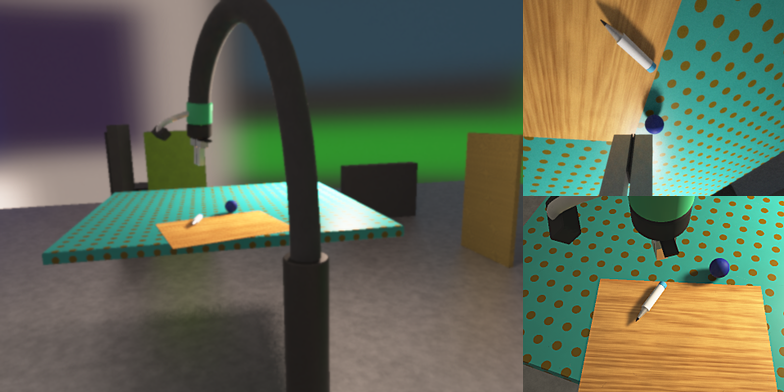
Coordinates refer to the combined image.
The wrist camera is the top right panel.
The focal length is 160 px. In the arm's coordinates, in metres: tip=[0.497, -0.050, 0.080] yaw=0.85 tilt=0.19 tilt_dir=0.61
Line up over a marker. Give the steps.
Marker: at (631, 48)
Spot straight below the gripper: (623, 55)
Gap right in the picture: about 0.013 m
Gap up in the picture: about 0.015 m
Picture right, in the arm's axes = (cos(yaw), sin(yaw)) = (cos(0.85), sin(0.85)) = (0.660, 0.751)
Picture up, in the arm's axes = (-sin(yaw), cos(yaw)) = (-0.751, 0.660)
Move = gap right * picture right + gap up * picture up = 0.013 * (0.660, 0.751) + 0.015 * (-0.751, 0.660) = (-0.003, 0.020) m
Goal = tip + move = (0.497, -0.050) + (-0.003, 0.020) = (0.494, -0.030) m
Distance to move = sqrt((-0.003)^2 + 0.020^2) = 0.02022 m
Lined up before moving (within 0.02 m)? 0.02022 >= 0.02, so no
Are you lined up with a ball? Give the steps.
Ball: at (654, 124)
Spot straight below the gripper: (623, 55)
Gap right in the picture: about 0.042 m
Gap up in the picture: about -0.122 m
Picture right, in the arm's axes = (cos(yaw), sin(yaw)) = (cos(0.85), sin(0.85)) = (0.660, 0.751)
Picture up, in the arm's axes = (-sin(yaw), cos(yaw)) = (-0.751, 0.660)
Move = gap right * picture right + gap up * picture up = 0.042 * (0.660, 0.751) + (-0.122) * (-0.751, 0.660) = (0.119, -0.049) m
Goal = tip + move = (0.497, -0.050) + (0.119, -0.049) = (0.616, -0.099) m
Distance to move = sqrt(0.119^2 + (-0.049)^2) = 0.129 m
Lined up (within 0.02 m)? 0.129 >= 0.02, so no
